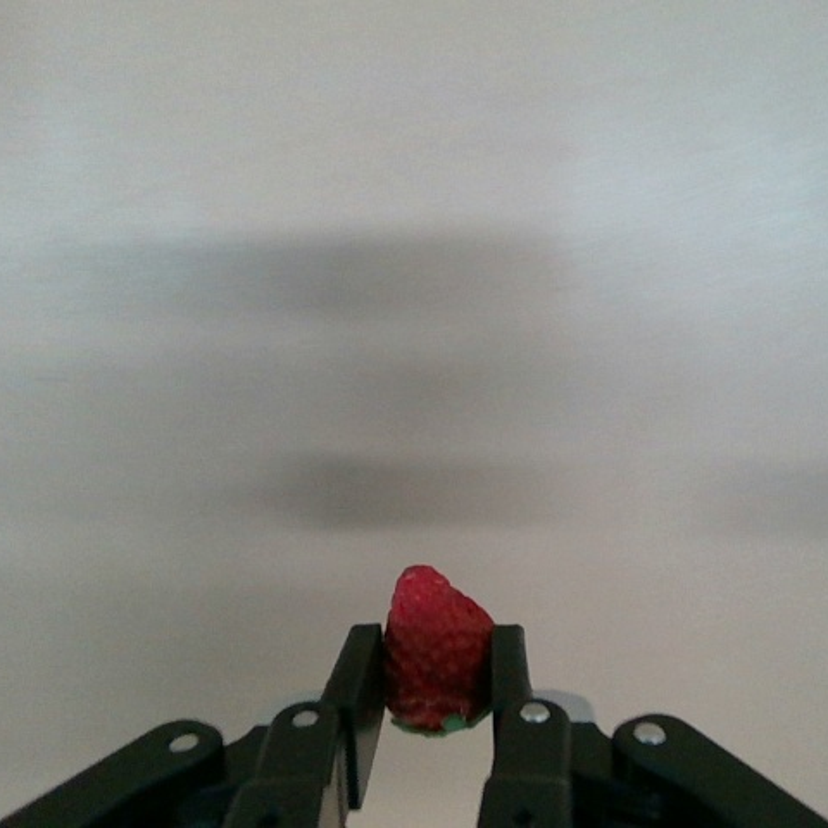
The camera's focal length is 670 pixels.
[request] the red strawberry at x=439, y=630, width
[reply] 2.3 centimeters.
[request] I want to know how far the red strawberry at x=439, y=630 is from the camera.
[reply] 15.0 centimeters.
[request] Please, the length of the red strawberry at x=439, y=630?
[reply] 3.4 centimeters.
